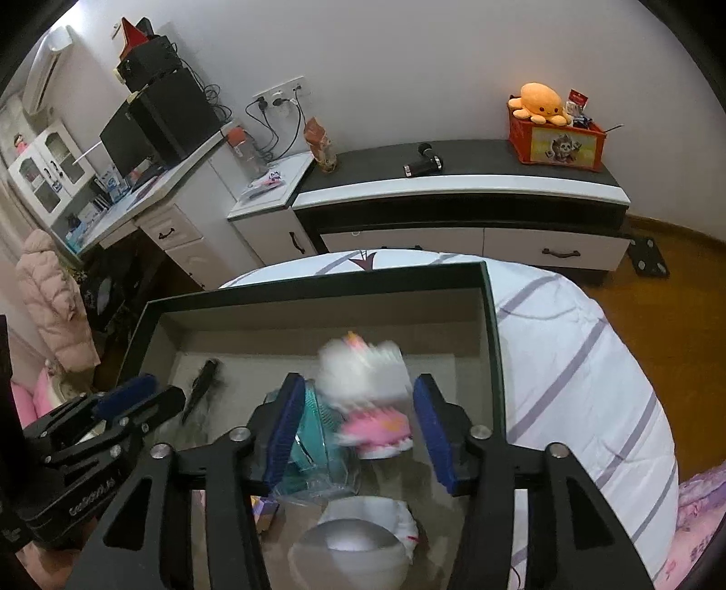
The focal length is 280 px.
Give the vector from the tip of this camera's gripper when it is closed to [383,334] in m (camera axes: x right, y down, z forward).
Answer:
(0.016, -0.022, 0.051)

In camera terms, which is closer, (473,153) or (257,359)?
(257,359)

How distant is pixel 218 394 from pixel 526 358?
22.4 centimetres

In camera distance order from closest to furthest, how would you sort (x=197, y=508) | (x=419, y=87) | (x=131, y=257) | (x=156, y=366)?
(x=197, y=508)
(x=156, y=366)
(x=419, y=87)
(x=131, y=257)

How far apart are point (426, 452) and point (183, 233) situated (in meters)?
1.078

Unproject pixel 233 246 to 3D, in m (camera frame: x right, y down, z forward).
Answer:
(-0.513, -0.266, 1.054)

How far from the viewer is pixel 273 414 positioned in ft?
0.278

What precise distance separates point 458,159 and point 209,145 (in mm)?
939

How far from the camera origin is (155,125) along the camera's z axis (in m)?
0.660

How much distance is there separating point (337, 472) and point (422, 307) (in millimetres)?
100

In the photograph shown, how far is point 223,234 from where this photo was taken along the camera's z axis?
3.279 feet

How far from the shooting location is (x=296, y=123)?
0.956 m

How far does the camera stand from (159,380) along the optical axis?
0.216m

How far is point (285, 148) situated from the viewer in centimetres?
107.0

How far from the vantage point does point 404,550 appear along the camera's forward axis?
0.077 m

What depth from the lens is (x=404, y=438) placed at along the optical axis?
4.29 inches

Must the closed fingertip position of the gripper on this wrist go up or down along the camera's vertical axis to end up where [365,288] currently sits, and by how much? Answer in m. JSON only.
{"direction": "up", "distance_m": 0.049}

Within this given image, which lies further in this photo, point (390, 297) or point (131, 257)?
point (131, 257)

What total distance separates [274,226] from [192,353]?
0.866 m

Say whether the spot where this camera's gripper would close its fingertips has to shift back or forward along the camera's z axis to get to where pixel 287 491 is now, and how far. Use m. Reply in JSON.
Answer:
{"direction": "back", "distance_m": 0.020}

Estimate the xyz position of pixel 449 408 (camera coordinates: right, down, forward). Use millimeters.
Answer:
(31, 33, 88)

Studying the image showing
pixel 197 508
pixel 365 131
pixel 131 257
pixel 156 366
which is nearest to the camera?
pixel 197 508

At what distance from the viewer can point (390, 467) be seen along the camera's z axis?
139 millimetres

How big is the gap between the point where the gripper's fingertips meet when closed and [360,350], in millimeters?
20

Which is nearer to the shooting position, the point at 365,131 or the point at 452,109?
the point at 452,109

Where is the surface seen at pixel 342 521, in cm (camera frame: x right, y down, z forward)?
(-0.6, 8.6, 9.1)

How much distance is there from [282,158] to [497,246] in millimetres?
992
